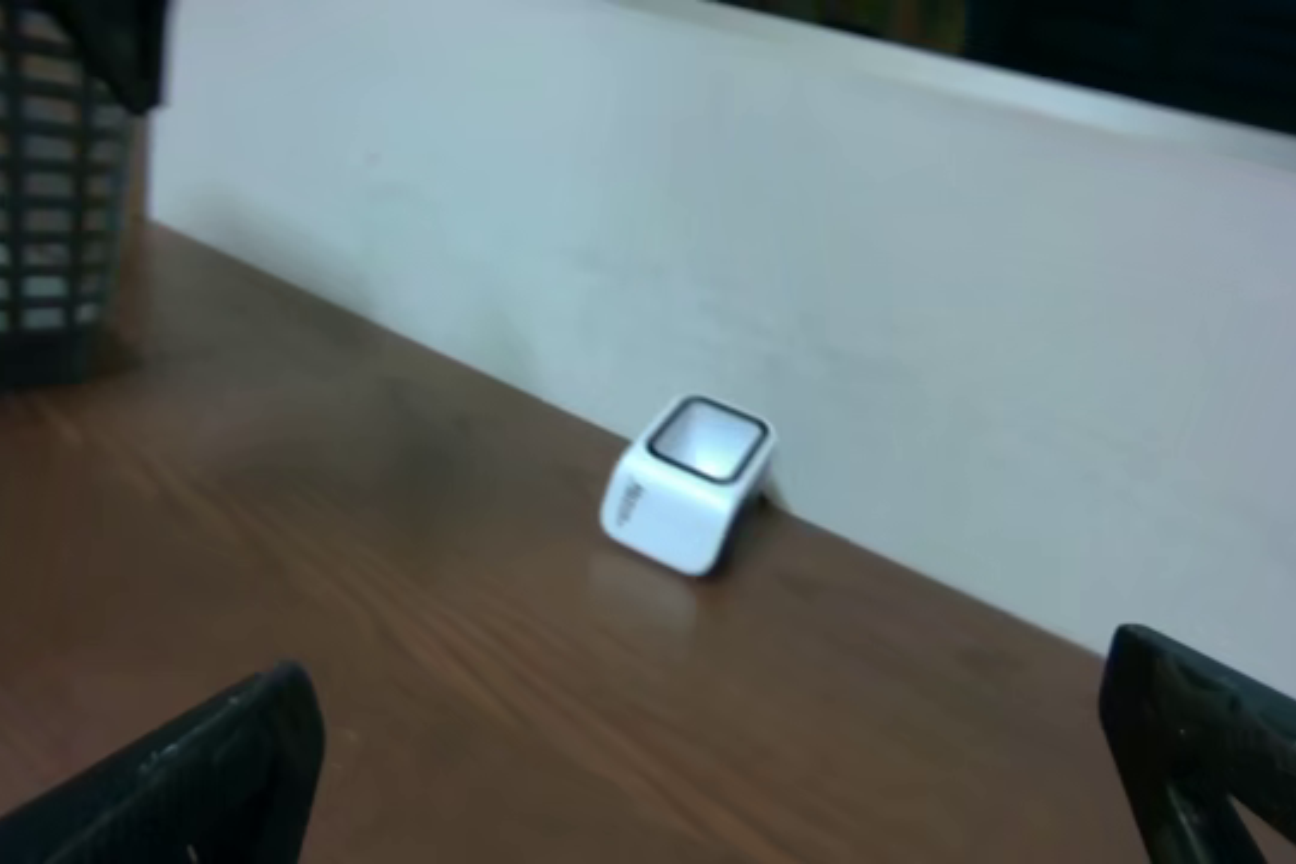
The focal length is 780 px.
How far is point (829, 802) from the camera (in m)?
0.381
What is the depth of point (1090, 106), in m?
0.510
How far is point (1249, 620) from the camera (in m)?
0.529
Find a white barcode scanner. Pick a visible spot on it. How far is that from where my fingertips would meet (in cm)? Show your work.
Where the fingertips would meet: pixel (687, 714), depth ≈ 9.5 cm
White barcode scanner: pixel (687, 476), depth ≈ 52.1 cm
Ahead = object depth - fingertip depth = 52.1 - 9.5 = 42.6 cm
Right of the fingertips ≈ -0.1 cm
Down from the fingertips ≈ -0.3 cm
Distance = √(ahead² + right² + down²) = √(42.6² + (-0.1)² + (-0.3)²) = 42.6 cm
